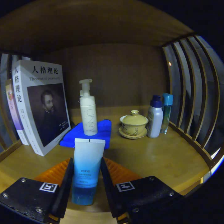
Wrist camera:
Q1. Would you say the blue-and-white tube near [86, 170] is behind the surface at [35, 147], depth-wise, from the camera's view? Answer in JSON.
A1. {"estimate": false}

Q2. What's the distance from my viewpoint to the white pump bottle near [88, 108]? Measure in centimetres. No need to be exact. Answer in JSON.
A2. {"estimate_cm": 26}

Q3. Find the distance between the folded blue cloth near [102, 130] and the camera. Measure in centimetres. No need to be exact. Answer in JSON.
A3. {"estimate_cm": 30}

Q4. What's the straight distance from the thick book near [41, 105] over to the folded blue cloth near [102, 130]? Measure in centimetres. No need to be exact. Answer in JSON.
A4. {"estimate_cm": 19}

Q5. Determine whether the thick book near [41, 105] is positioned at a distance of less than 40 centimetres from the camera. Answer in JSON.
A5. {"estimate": true}

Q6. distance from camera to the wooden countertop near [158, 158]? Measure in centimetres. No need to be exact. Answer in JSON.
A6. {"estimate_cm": 20}

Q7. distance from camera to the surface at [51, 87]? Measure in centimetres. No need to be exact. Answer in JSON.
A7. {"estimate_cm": 23}

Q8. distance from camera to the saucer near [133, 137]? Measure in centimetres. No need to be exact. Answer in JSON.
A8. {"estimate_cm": 27}

